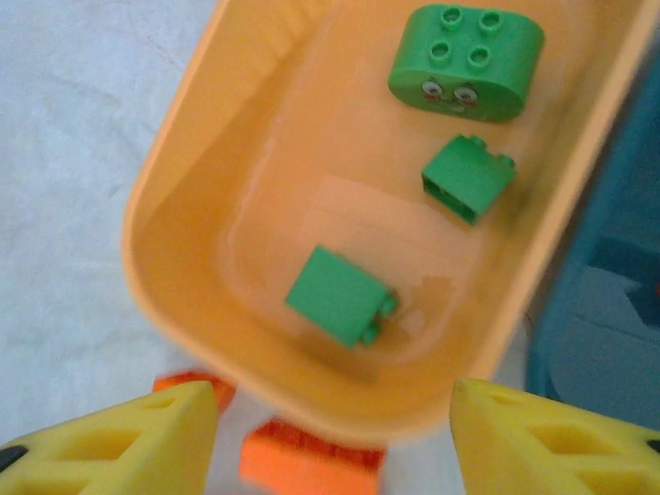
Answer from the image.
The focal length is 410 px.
Operator: What's the camera depth reading for the orange tub at 175,278 in centimeters?
Robot: 19.4 cm.
Operator: What's the camera depth reading for point 221,449 in centimeters?
Robot: 22.2 cm.
Operator: What's the camera depth reading for point 183,442 in centimeters?
Robot: 7.5 cm.
Operator: What's the camera depth reading for point 359,109 in centimeters?
Robot: 22.0 cm.
Operator: What's the camera depth reading for point 188,69 in centimeters?
Robot: 17.9 cm.
Operator: What's the camera depth reading for point 404,326 in centimeters?
Robot: 20.0 cm.
Operator: Camera-to-point 109,134 range in centimeters?
Robot: 27.5 cm.
Operator: What distance is point 217,176 from the camera at in centimeters?
Robot: 21.2 cm.
